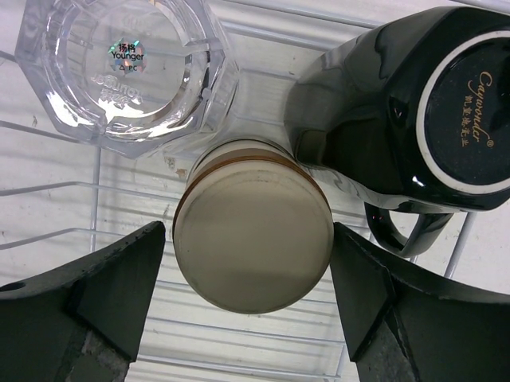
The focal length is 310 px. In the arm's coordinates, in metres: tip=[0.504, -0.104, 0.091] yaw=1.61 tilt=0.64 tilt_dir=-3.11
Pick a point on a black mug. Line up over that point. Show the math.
Black mug: at (401, 111)
Where the gripper would land: (242, 244)
Error right in the image: about 0.048 m
Error up in the image: about 0.059 m
Image right, in the arm's axes = (cos(yaw), sin(yaw)) = (cos(1.61), sin(1.61)) = (-0.039, 0.999)
Image up, in the arm's axes = (-sin(yaw), cos(yaw)) = (-0.999, -0.039)
Move = error right * image right + error up * image up = 0.048 * (-0.039, 0.999) + 0.059 * (-0.999, -0.039) = (-0.061, 0.046) m
Goal = tip + move = (0.504, -0.104) + (-0.061, 0.046) = (0.443, -0.058) m
Distance to move = sqrt((-0.061)^2 + 0.046^2) = 0.076 m
Already lined up (within 0.02 m)? 0.076 >= 0.02, so no
